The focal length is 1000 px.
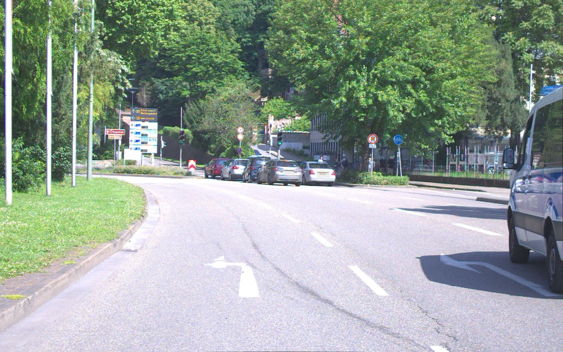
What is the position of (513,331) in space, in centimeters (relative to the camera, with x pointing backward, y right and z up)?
(-879, 205, -138)

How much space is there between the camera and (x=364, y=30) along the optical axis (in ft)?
186

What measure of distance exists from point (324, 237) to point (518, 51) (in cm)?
5618

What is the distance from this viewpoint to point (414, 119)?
61.8 metres

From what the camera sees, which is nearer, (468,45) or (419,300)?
(419,300)

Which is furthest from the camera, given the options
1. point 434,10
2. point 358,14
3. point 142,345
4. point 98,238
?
point 434,10

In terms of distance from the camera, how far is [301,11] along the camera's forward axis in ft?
207

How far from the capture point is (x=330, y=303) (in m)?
10.4

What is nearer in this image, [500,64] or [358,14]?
[358,14]

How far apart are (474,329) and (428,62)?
167 ft

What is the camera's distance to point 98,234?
16257 millimetres

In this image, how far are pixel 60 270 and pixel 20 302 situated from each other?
2547 mm

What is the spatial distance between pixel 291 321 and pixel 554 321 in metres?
2.43

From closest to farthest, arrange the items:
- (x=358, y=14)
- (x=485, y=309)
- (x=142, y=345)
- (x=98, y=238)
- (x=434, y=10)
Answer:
(x=142, y=345), (x=485, y=309), (x=98, y=238), (x=358, y=14), (x=434, y=10)

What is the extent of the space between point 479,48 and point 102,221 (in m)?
45.5

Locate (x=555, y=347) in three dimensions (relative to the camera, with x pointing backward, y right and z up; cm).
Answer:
(-803, 221, -139)

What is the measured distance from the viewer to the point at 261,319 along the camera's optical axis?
942 centimetres

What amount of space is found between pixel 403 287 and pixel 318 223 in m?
10.9

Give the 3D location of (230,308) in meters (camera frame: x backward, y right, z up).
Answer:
(-10.04, -0.50, -1.35)

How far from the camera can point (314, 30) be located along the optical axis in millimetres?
62067

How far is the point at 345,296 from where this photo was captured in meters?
10.9

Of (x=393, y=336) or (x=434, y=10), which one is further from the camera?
(x=434, y=10)

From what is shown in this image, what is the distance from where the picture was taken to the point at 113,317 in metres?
9.43
